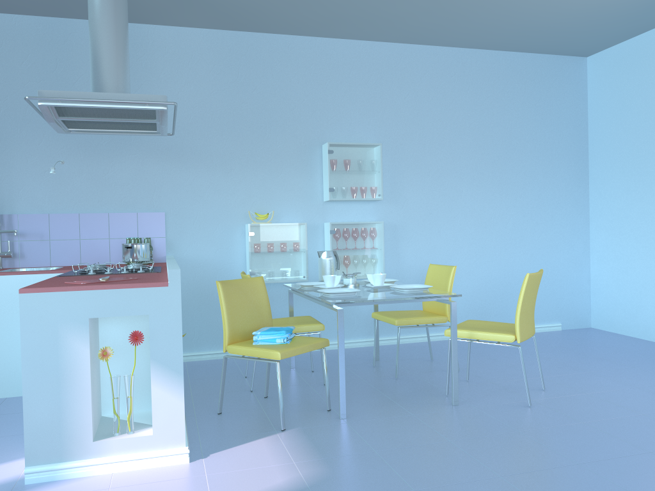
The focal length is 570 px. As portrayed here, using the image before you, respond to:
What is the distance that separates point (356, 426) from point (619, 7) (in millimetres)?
3497

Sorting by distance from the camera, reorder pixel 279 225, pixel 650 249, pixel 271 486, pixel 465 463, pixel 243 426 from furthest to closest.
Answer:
pixel 650 249
pixel 279 225
pixel 243 426
pixel 465 463
pixel 271 486

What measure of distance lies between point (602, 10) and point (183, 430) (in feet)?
13.1

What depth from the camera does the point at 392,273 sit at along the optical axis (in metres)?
4.72

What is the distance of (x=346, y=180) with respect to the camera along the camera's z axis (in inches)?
174

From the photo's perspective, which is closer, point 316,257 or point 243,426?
point 243,426

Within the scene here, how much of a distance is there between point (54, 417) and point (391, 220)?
309cm

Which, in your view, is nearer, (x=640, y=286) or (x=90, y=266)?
(x=90, y=266)

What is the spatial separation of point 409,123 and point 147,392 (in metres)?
3.11

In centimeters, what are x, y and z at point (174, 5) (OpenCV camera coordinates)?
(-103, -162, 383)

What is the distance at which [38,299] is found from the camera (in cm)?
219

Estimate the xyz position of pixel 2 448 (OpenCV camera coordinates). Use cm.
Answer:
(-146, 92, 256)

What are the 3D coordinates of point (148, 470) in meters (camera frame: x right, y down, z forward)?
(-0.72, 0.90, 2.27)

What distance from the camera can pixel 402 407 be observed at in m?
3.01

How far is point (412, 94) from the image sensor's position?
475 centimetres

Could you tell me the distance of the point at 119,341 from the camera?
260 cm

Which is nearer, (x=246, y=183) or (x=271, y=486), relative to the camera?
(x=271, y=486)

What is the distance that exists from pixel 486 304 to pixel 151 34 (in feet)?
11.4

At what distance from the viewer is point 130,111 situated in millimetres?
2926

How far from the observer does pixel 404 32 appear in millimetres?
4454

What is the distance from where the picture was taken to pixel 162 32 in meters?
4.19

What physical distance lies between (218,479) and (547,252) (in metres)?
3.90

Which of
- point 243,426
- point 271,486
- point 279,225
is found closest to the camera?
point 271,486
